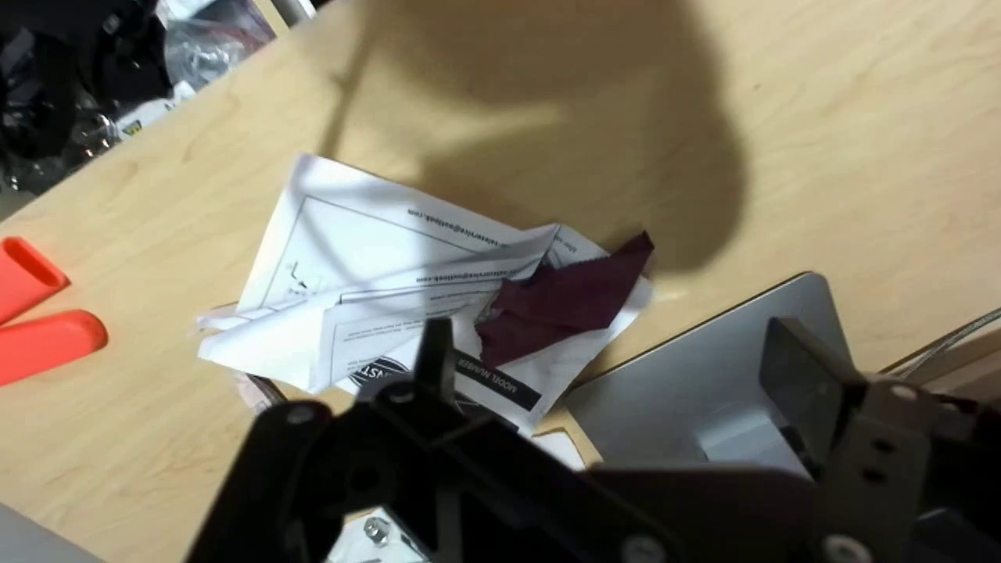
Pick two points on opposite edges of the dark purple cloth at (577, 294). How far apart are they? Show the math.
Real span ≈ 13.4 cm
Edge pixels: (477, 330), (640, 272)
Span in the image = √((640 - 477)² + (330 - 272)²) = 173 px
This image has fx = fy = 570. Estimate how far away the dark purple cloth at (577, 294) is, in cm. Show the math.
Distance from the camera = focal length · real span / span in the image = 570 · 13.4 / 173 = 44.2 cm
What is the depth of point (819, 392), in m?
0.13
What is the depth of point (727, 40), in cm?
37.2
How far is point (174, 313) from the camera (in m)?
0.42
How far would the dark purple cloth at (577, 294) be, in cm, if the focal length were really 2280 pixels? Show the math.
Distance from the camera = focal length · real span / span in the image = 2280 · 13.4 / 173 = 176.6 cm
